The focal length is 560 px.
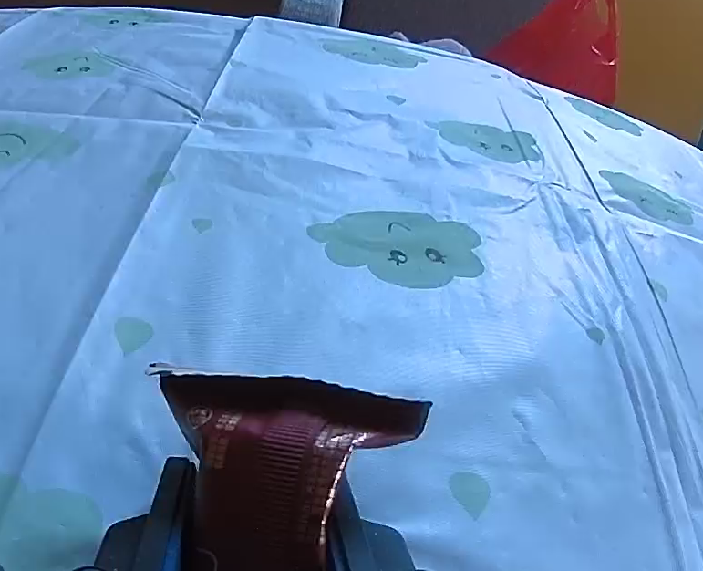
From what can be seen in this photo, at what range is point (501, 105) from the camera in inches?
13.42

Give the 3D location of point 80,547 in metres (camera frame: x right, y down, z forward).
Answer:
(-0.056, 0.055, 0.099)

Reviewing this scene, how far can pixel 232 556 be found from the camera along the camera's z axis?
0.087m

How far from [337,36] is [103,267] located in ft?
0.935

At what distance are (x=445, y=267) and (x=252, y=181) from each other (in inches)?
3.26

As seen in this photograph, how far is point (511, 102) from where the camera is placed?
1.142 feet

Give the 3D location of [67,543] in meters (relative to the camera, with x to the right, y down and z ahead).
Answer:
(-0.059, 0.055, 0.099)

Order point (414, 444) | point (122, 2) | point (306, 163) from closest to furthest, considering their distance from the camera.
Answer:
point (414, 444) < point (306, 163) < point (122, 2)

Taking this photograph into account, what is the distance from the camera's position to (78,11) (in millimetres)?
364

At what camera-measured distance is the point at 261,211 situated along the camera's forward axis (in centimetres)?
20.7

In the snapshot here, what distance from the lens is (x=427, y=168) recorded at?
0.256 m

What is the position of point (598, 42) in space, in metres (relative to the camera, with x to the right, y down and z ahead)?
(0.301, -0.286, 0.574)

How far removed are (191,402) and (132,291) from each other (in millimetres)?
74

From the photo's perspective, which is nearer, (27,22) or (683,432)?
(683,432)

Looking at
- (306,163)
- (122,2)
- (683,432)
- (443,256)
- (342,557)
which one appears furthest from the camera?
(122,2)

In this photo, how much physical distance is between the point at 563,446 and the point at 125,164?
0.633ft

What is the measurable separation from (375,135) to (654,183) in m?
0.188

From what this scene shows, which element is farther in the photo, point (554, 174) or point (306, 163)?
point (554, 174)

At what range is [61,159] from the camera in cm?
21.2

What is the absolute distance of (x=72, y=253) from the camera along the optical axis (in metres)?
0.169

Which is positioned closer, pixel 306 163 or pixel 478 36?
pixel 306 163

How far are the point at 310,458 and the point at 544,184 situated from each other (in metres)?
0.223

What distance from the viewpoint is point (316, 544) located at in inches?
3.41
